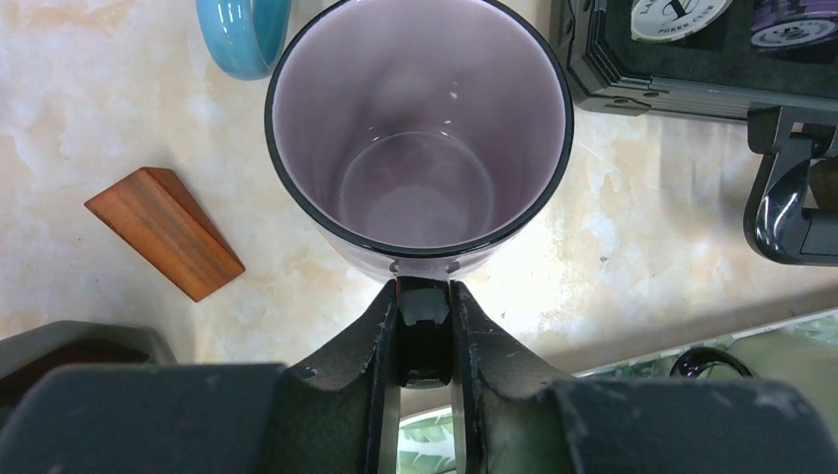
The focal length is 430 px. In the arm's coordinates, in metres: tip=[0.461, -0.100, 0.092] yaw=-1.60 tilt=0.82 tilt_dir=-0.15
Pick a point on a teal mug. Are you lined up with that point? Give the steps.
Teal mug: at (242, 24)
Going straight down, the gripper lands at: (426, 292)
Error right in the picture ≈ -0.056 m
Error up in the picture ≈ 0.080 m
Picture right, in the arm's axes = (cos(yaw), sin(yaw)) = (cos(-1.60), sin(-1.60)) = (-0.029, -1.000)
Picture up, in the arm's axes = (-sin(yaw), cos(yaw)) = (1.000, -0.029)
Move = error right × picture right + error up × picture up = -0.056 × (-0.029, -1.000) + 0.080 × (1.000, -0.029) = (0.082, 0.054) m
Target = tip + move = (0.461, -0.100) + (0.082, 0.054) = (0.543, -0.046) m
Distance to move = √(0.082² + 0.054²) = 0.098 m
Lined up (within 0.02 m)? 0.098 ≥ 0.02, so no
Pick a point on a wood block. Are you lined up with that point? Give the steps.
Wood block: at (146, 206)
Going straight down, the gripper lands at: (426, 292)
Error right in the picture ≈ -0.115 m
Error up in the picture ≈ 0.029 m
Picture right, in the arm's axes = (cos(yaw), sin(yaw)) = (cos(-1.60), sin(-1.60)) = (-0.029, -1.000)
Picture up, in the arm's axes = (-sin(yaw), cos(yaw)) = (1.000, -0.029)
Move = error right × picture right + error up × picture up = -0.115 × (-0.029, -1.000) + 0.029 × (1.000, -0.029) = (0.032, 0.114) m
Target = tip + move = (0.461, -0.100) + (0.032, 0.114) = (0.493, 0.014) m
Distance to move = √(0.032² + 0.114²) = 0.118 m
Lined up (within 0.02 m)? 0.118 ≥ 0.02, so no
